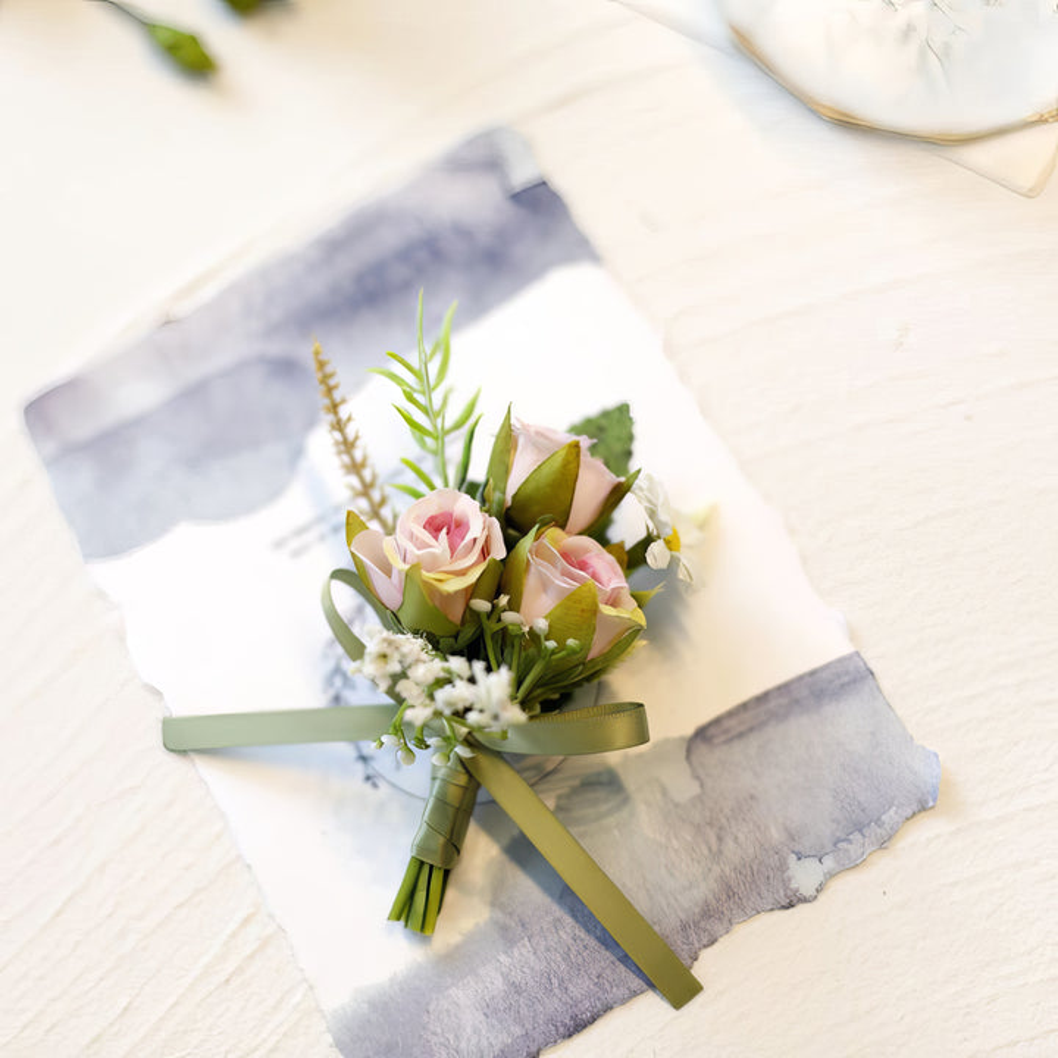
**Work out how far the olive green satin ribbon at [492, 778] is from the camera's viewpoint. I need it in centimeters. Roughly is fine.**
29

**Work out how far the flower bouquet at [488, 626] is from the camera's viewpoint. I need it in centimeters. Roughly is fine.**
27

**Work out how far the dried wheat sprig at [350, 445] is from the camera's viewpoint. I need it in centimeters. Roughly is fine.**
29

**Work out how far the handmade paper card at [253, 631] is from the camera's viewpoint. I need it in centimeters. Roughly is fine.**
31

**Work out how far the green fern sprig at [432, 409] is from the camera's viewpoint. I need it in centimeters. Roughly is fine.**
29

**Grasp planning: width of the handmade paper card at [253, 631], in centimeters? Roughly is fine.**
12

